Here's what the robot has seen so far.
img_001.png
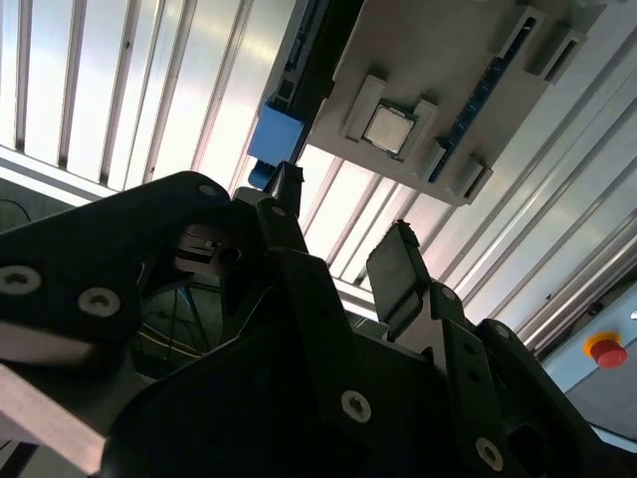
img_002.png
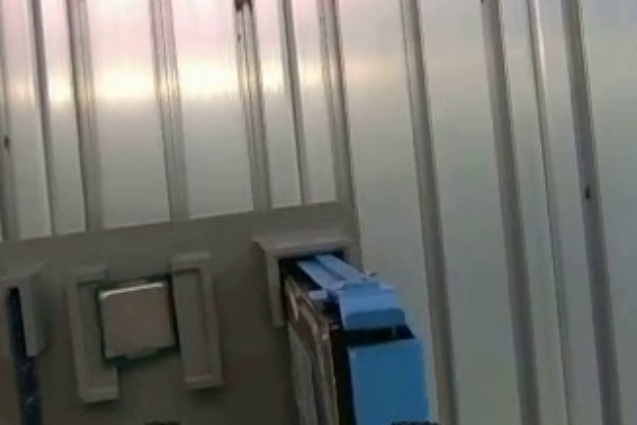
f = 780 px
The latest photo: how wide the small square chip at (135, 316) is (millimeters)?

Somewhere near 31 mm.

